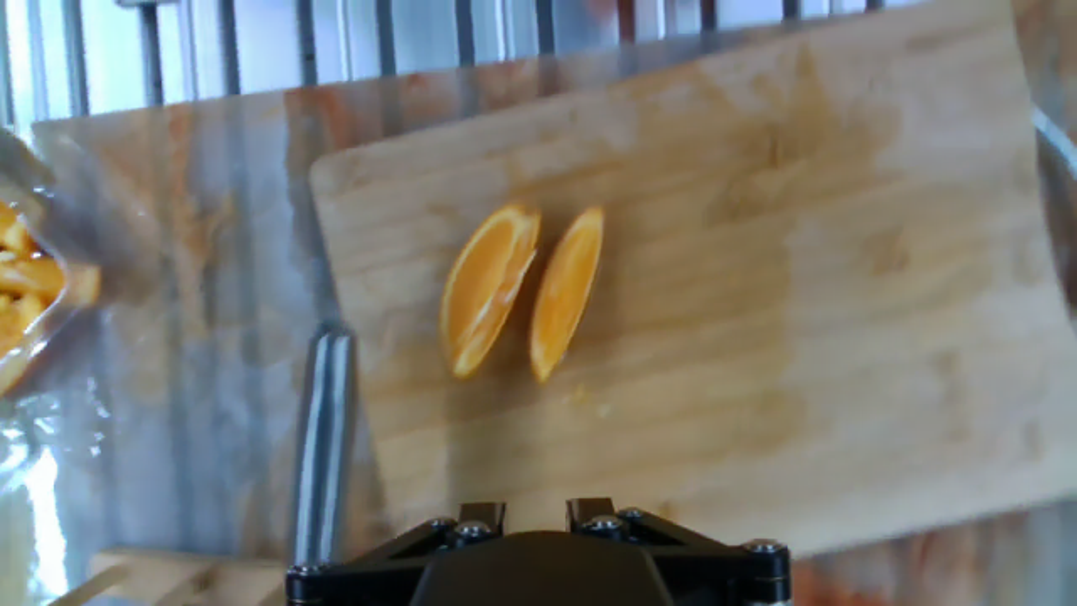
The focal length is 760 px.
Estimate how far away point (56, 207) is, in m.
0.391
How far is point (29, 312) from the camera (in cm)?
37.1
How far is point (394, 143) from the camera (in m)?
0.367
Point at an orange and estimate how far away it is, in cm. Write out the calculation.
Pixel: (495, 258)
Edges: (449, 362), (518, 204)
Apparent size = sqrt((518 - 449)**2 + (362 - 204)**2) = 172 px
Real size ~ 7.7 cm
Distance = focal length * real size / apparent size = 760 * 7.7 / 172 = 34.0 cm
